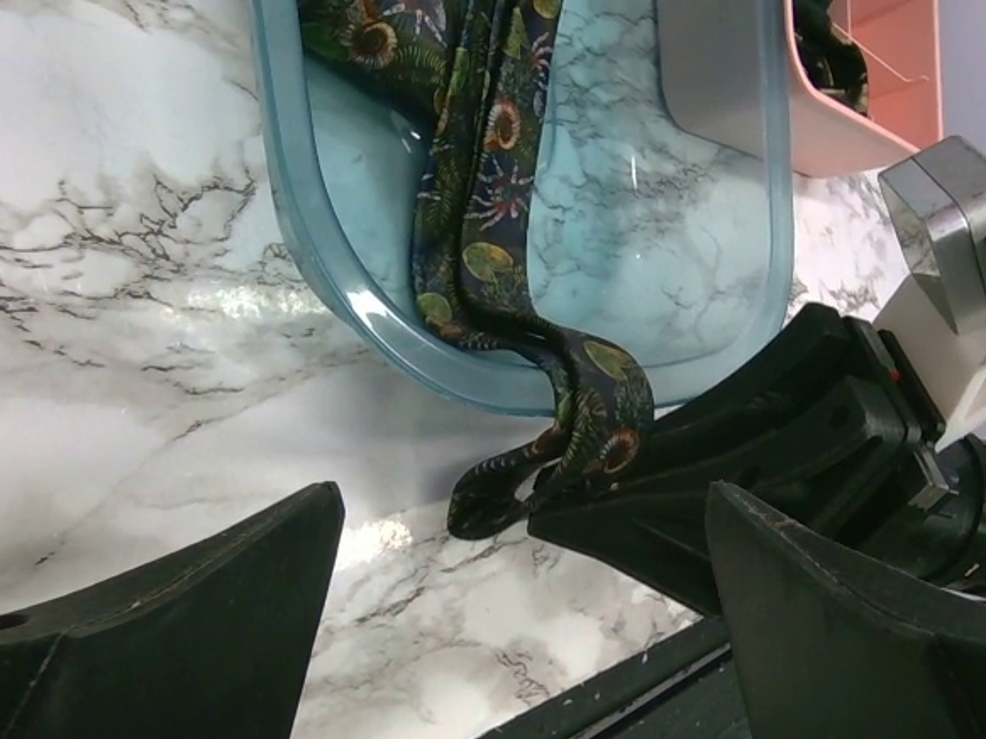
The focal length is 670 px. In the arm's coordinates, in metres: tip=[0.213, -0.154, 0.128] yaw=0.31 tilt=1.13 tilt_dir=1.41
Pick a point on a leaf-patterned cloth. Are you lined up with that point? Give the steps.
Leaf-patterned cloth: at (465, 63)
Spot straight below the gripper: (298, 482)
Offset right in the picture ≈ 0.039 m
Offset up in the picture ≈ 0.150 m
Picture right, in the arm's axes = (cos(yaw), sin(yaw)) = (cos(0.31), sin(0.31)) = (0.952, 0.305)
Picture up, in the arm's axes = (-sin(yaw), cos(yaw)) = (-0.305, 0.952)
Move = offset right × picture right + offset up × picture up = 0.039 × (0.952, 0.305) + 0.150 × (-0.305, 0.952) = (-0.009, 0.155) m
New position = tip + move = (0.213, -0.154) + (-0.009, 0.155) = (0.204, 0.001) m
Distance to move = √((-0.009)² + 0.155²) = 0.155 m
Lined up (within 0.02 m)? 0.155 ≥ 0.02, so no
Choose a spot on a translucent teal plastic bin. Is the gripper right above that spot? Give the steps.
Translucent teal plastic bin: at (661, 236)
Spot straight below the gripper: (298, 482)
Offset right in the picture ≈ 0.207 m
Offset up in the picture ≈ 0.134 m
Picture right, in the arm's axes = (cos(yaw), sin(yaw)) = (cos(0.31), sin(0.31)) = (0.952, 0.305)
Picture up, in the arm's axes = (-sin(yaw), cos(yaw)) = (-0.305, 0.952)
Move = offset right × picture right + offset up × picture up = 0.207 × (0.952, 0.305) + 0.134 × (-0.305, 0.952) = (0.156, 0.191) m
New position = tip + move = (0.213, -0.154) + (0.156, 0.191) = (0.369, 0.037) m
Distance to move = √(0.156² + 0.191²) = 0.247 m
Lined up (within 0.02 m)? 0.247 ≥ 0.02, so no
